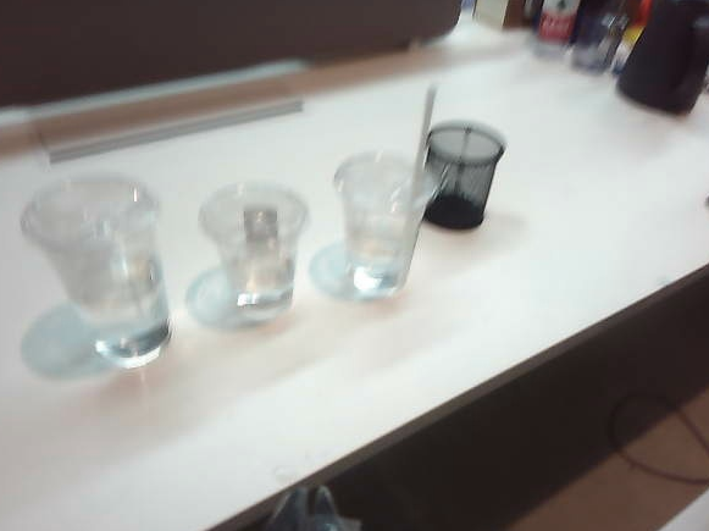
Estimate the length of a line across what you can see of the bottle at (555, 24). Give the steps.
Actual span ≈ 6.5 cm
Endpoints: (540, 21), (573, 28)
Span in pixels = √((573 − 540)² + (28 − 21)²) = 34 px
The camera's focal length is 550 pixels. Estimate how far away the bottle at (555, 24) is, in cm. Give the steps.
Distance = focal length × actual span ÷ span in pixels = 550 × 6.5 ÷ 34 = 105.1 cm
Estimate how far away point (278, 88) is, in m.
0.939
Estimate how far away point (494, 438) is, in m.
1.341
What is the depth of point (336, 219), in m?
0.674
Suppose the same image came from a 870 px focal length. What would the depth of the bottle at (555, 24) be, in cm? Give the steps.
Distance = focal length × actual span ÷ span in pixels = 870 × 6.5 ÷ 34 = 166.3 cm
